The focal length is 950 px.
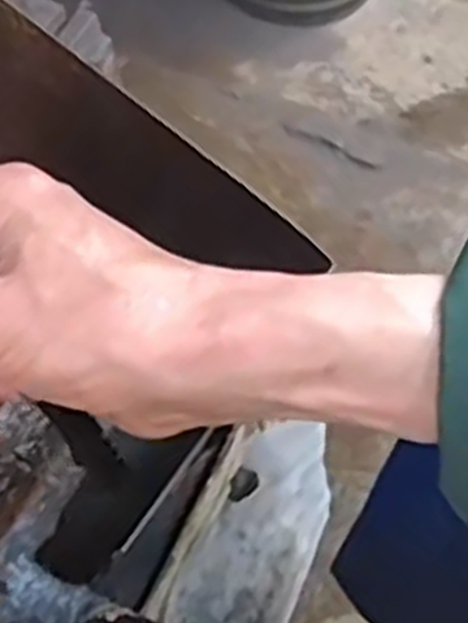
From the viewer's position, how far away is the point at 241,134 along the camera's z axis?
1663 mm

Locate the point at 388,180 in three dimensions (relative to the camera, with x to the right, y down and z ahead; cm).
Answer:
(25.8, -21.9, 156.8)

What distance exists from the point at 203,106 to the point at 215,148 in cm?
8.6

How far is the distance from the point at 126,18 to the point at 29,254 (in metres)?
1.76

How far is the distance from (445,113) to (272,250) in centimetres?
126.9

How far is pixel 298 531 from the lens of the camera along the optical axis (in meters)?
0.64

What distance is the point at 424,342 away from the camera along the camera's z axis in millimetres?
282

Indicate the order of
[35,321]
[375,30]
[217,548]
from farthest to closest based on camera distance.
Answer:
[375,30] > [217,548] > [35,321]

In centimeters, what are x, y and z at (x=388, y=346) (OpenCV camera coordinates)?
(4.5, 1.0, 28.1)

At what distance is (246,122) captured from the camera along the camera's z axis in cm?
167.6

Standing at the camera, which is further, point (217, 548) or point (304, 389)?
point (217, 548)

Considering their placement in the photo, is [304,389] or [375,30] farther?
[375,30]

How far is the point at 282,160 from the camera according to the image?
1.62m

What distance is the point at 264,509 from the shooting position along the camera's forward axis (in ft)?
1.98

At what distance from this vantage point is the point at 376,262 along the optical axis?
150.7 cm

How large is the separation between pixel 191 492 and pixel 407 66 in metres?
1.43

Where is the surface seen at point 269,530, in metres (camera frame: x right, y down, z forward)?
(0.023, 0.135, 0.608)

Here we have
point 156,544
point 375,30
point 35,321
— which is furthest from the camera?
point 375,30

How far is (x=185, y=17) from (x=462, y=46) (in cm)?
57.0

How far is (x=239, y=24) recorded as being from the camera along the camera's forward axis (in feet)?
6.20

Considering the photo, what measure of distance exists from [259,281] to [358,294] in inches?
1.18

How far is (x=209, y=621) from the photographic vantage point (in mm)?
551
